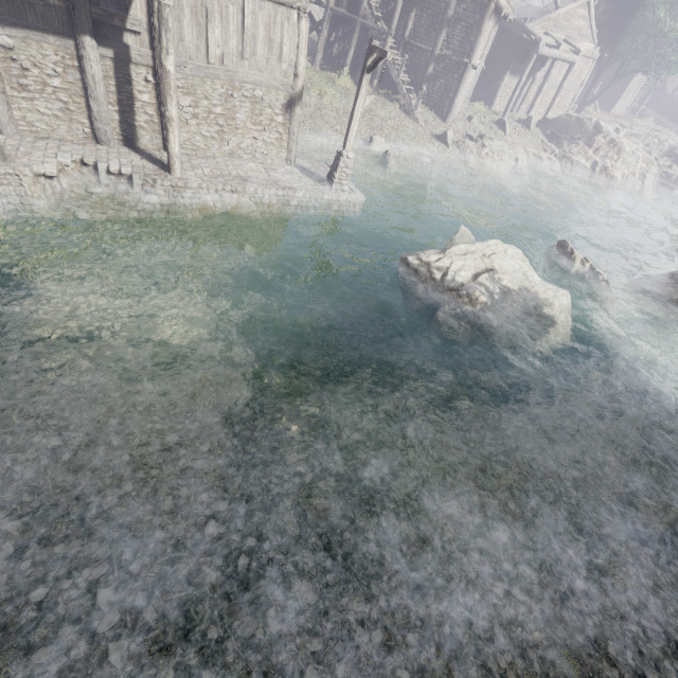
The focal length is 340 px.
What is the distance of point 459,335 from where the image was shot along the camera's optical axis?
10.7 m

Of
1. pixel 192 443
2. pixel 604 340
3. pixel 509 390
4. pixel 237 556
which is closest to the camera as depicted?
pixel 237 556

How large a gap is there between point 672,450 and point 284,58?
17956 mm

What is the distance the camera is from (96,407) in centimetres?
688

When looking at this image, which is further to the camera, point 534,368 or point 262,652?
point 534,368

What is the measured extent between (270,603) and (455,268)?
1009 centimetres

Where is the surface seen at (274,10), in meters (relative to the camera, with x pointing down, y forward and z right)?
(-11.32, 11.66, -2.21)

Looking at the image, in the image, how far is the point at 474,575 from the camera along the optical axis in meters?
5.85

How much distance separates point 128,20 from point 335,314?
10.9 meters

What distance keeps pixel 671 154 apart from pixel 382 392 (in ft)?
141

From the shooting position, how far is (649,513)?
706 centimetres

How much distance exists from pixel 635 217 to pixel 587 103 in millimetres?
17392

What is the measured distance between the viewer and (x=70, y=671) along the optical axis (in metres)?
4.24

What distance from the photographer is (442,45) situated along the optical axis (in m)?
22.4

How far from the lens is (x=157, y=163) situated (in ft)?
40.1

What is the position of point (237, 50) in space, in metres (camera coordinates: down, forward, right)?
(-10.21, 11.98, -3.58)

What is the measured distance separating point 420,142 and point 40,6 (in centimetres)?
1903

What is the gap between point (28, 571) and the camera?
191 inches

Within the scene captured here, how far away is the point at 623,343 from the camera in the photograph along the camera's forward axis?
13.5 m

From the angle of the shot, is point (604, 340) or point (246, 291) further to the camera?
point (604, 340)

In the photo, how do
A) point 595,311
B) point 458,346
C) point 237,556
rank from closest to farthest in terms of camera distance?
1. point 237,556
2. point 458,346
3. point 595,311

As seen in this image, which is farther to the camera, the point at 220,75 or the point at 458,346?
the point at 220,75

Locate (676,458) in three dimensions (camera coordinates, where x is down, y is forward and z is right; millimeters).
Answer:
(3205, 9117, 9074)
